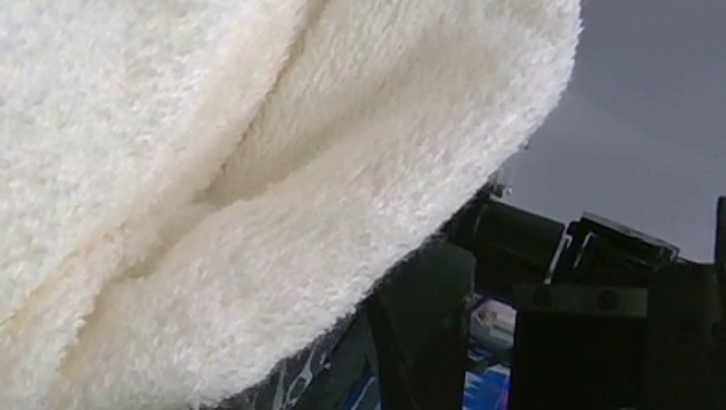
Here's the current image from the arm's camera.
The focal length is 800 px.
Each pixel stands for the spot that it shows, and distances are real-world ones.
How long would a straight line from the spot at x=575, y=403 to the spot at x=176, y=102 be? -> approx. 0.189 meters
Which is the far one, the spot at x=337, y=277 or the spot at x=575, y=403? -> the spot at x=575, y=403
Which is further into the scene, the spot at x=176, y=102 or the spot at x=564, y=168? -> the spot at x=564, y=168
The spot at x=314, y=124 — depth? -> approx. 0.143 meters
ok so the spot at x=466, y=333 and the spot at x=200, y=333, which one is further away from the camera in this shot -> the spot at x=466, y=333
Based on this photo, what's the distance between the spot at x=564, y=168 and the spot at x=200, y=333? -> approx. 0.751 meters
